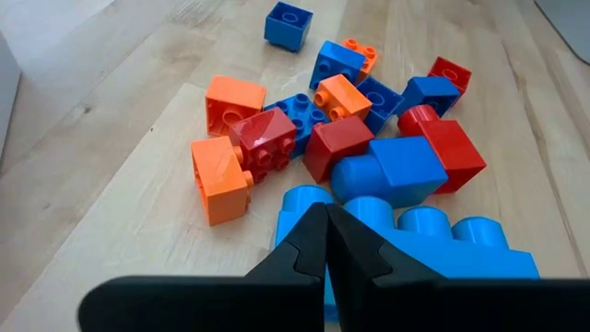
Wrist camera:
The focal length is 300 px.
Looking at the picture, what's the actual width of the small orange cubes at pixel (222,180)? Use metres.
I'd say 0.024 m.
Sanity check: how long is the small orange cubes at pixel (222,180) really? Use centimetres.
4.3 cm end to end.
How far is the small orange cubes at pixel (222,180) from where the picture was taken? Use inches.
Roughly 5.4 in.
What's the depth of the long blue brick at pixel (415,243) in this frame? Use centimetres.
Estimated at 13.6 cm.
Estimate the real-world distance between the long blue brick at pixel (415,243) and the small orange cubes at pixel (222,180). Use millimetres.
roughly 93 mm
